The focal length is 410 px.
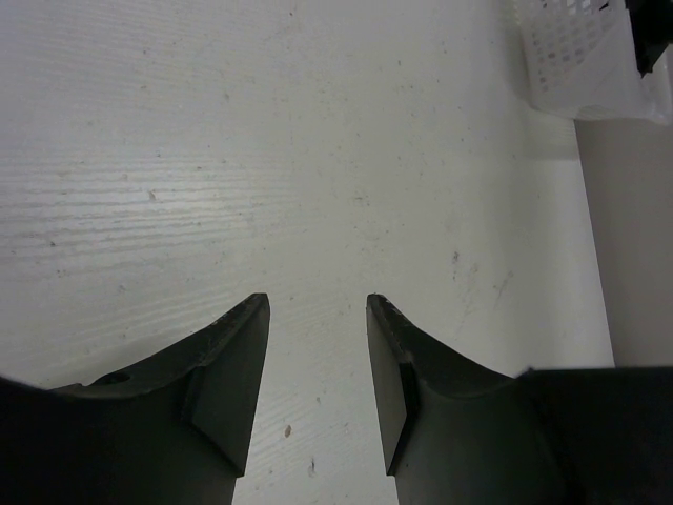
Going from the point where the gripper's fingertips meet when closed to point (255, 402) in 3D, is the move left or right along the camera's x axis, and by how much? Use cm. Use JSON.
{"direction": "left", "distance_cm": 1.9}

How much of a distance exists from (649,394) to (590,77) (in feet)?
1.62

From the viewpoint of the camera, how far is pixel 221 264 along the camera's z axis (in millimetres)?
199

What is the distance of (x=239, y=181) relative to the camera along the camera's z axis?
0.21 meters

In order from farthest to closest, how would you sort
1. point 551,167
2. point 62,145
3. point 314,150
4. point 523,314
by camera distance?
point 551,167 > point 523,314 > point 314,150 > point 62,145

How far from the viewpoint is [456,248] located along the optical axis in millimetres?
342

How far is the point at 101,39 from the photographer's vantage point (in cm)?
17.3

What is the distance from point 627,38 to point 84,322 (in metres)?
0.50

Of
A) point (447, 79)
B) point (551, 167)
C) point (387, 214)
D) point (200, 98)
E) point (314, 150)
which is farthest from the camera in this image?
point (551, 167)

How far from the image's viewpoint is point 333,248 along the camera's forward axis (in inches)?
9.84

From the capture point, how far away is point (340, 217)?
25.6cm

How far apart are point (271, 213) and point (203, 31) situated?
0.320ft

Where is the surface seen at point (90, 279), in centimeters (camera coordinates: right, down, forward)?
(-9.4, 0.8, 16.2)

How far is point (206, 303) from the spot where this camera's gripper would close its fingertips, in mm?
68

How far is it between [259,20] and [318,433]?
234mm

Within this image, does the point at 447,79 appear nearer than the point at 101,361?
No

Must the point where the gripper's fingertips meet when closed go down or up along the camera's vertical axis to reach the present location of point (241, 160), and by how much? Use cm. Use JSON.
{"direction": "up", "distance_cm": 6.7}

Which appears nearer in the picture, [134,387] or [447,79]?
[134,387]

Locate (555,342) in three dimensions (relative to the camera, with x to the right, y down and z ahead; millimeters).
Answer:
(260, 96, 466)

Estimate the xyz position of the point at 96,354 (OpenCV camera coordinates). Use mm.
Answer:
(-92, 38, 160)

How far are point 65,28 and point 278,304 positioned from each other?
152 millimetres

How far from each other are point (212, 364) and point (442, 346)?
5.1cm

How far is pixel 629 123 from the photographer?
22.91 inches

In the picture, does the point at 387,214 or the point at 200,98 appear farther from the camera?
the point at 387,214

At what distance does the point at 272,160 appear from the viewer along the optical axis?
22.6 cm

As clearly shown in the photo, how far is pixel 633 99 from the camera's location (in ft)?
1.31

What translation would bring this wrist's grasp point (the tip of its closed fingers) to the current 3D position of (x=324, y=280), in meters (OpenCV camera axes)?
(0.002, -0.004, 0.093)
